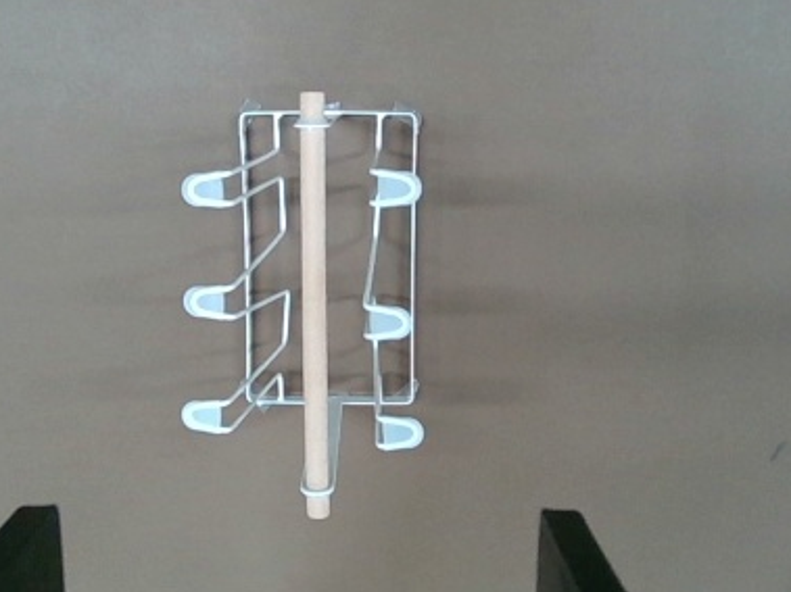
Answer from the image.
from the fingertips, is the wooden rod at (309, 103) under 0.2 metres away
Reply YES or NO.
Answer:
NO
